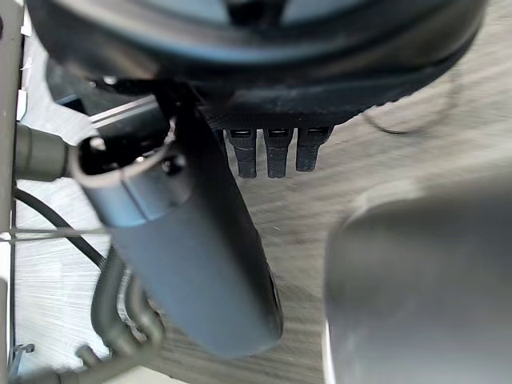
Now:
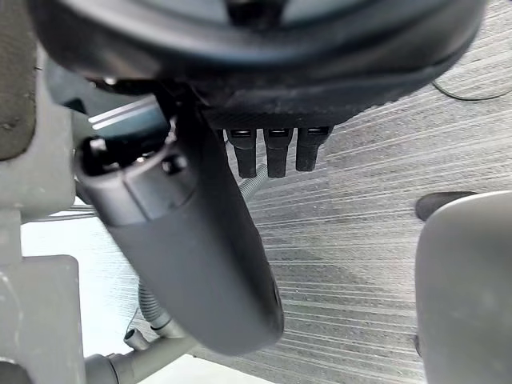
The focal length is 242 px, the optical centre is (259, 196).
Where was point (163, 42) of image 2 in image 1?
on the gripper
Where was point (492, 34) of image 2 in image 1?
hidden
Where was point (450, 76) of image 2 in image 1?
[381, 112]
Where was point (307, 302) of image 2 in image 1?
hidden
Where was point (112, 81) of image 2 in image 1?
on the gripper
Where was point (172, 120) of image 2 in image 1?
on the gripper
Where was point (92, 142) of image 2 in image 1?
on the gripper
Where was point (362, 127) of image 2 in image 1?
hidden
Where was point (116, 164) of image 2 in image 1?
on the gripper
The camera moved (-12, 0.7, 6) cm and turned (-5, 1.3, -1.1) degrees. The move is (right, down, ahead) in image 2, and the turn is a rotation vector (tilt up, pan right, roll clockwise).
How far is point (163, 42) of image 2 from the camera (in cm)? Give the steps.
Same point in image 1: it moves with the camera, so can't triangulate
Depth by eye ≈ 4.3 cm
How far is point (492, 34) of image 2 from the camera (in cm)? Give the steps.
Same point in image 1: hidden, so can't triangulate
Depth by eye ≈ 46.7 cm
